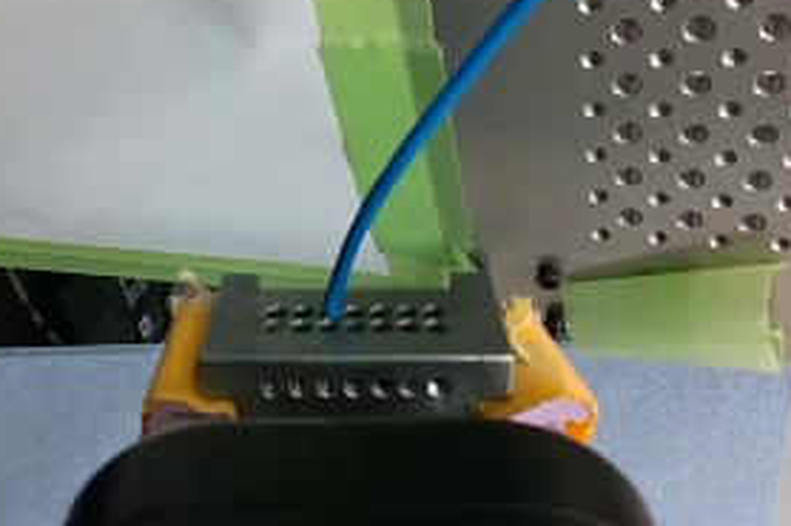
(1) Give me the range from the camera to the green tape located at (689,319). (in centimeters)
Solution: Roughly 32.2 cm.
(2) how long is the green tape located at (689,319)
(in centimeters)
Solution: Maybe 7.5 cm.
